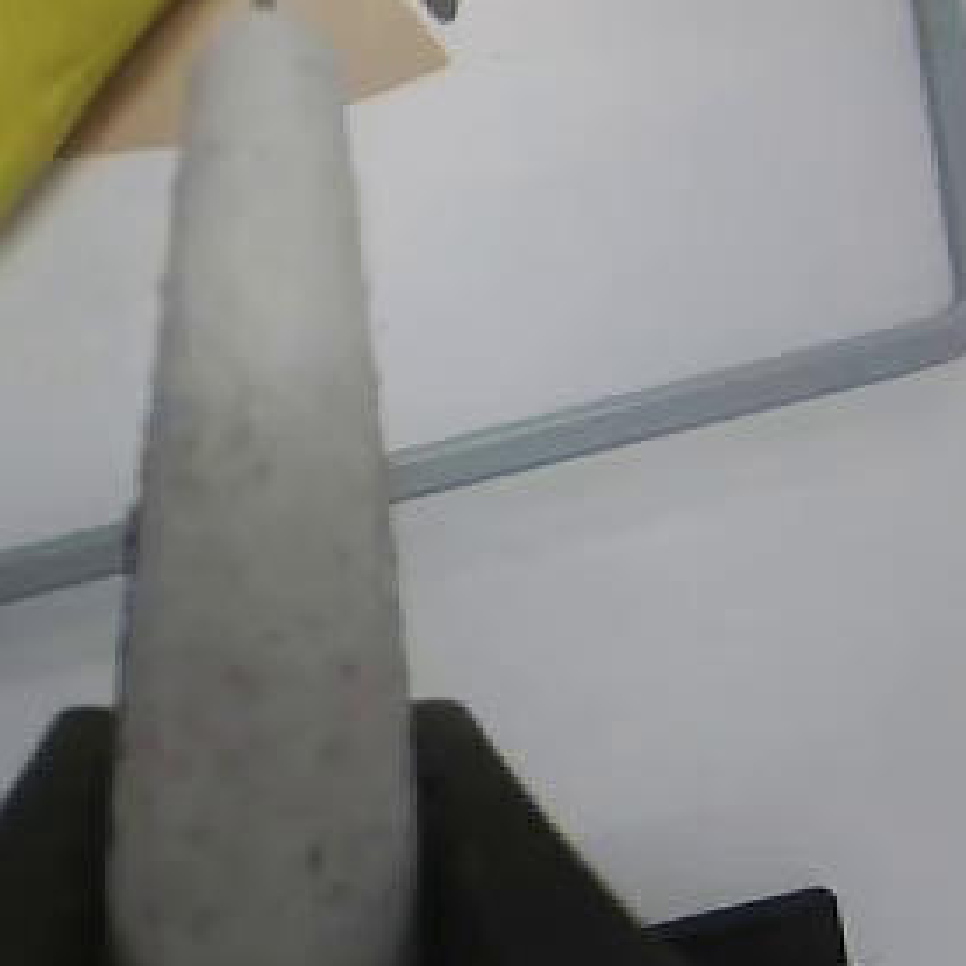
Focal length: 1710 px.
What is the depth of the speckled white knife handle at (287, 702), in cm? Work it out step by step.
Actual span ≈ 1.7 cm
Edges: (125, 701), (408, 703)
Span in pixels = √((408 - 125)² + (703 - 701)²) = 283 px
Distance from the camera = focal length × actual span / span in pixels = 1710 × 1.7 / 283 = 10.3 cm
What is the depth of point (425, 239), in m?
0.27
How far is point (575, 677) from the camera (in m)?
0.29
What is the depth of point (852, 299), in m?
0.28
